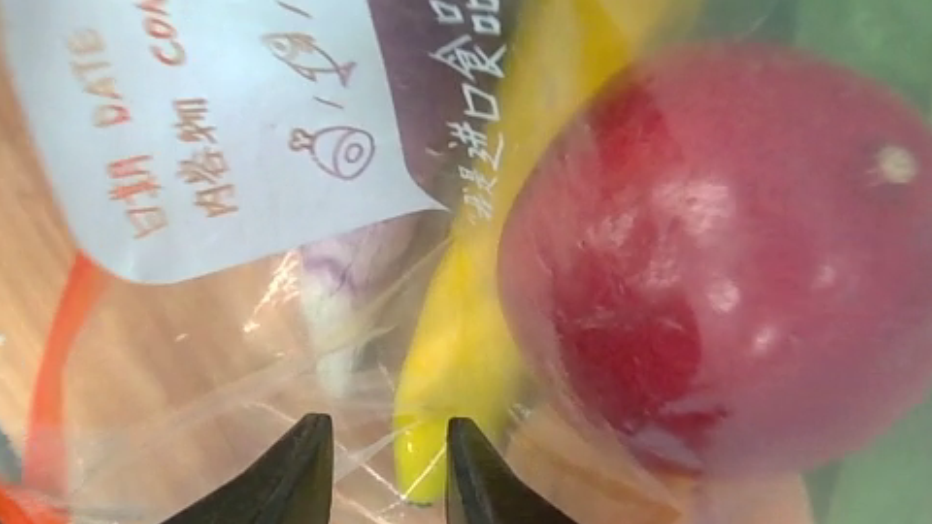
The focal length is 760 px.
teleop here, will the red fruit at (732, 255) fit between the pads at 9 centimetres open? Answer yes or no. -> yes
Please estimate how far the white label at (189, 39) lies from the red fruit at (732, 255). Answer in a sentence. -> I'd say 7.9 centimetres.
